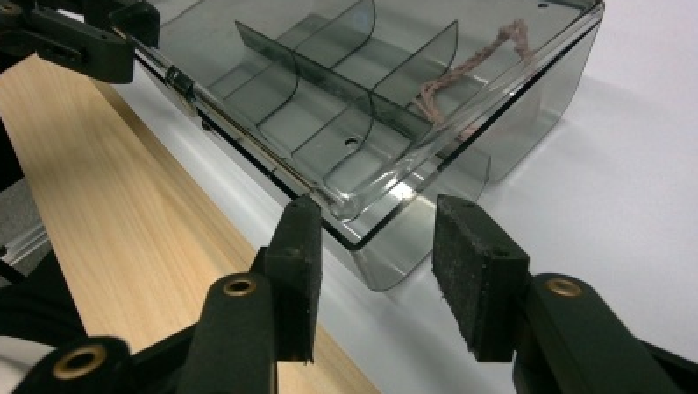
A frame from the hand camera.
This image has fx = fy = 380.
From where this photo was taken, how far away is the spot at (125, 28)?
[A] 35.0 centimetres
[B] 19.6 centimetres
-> [B]
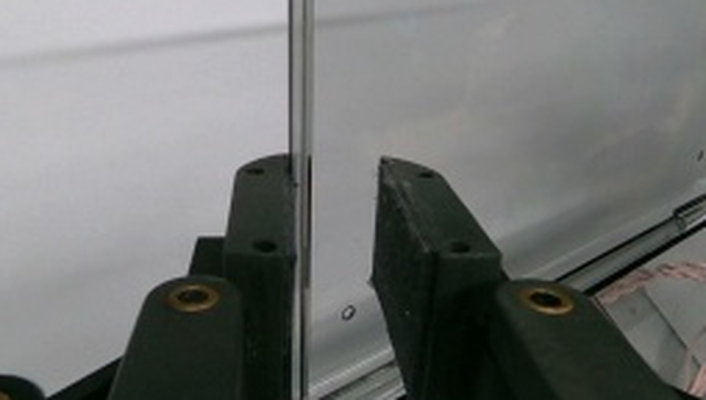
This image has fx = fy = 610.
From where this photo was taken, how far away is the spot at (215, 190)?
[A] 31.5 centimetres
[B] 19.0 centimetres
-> [B]
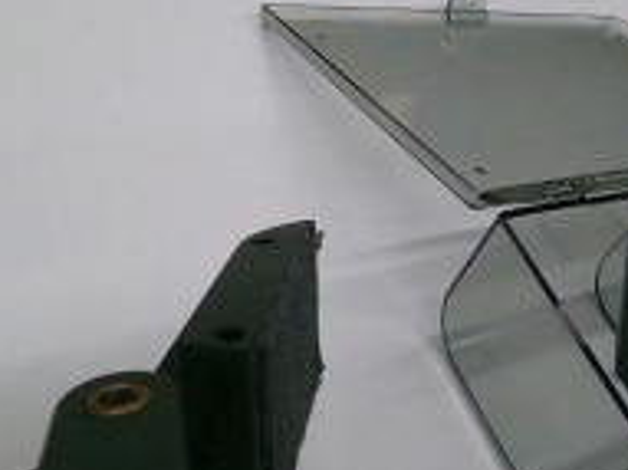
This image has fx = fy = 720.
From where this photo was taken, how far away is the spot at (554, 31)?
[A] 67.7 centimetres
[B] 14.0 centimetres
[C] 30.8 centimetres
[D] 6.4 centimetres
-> [C]
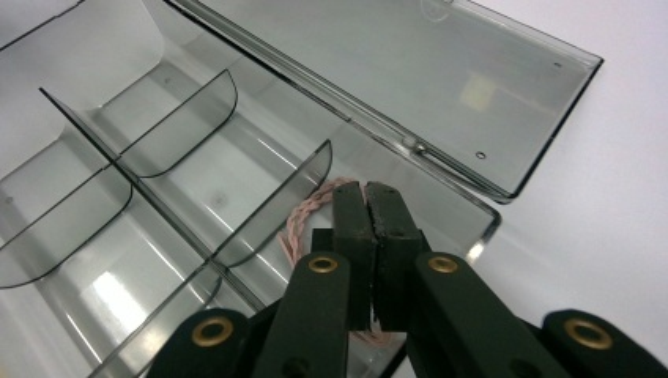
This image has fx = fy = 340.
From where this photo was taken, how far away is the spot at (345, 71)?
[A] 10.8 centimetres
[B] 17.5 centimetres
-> [B]
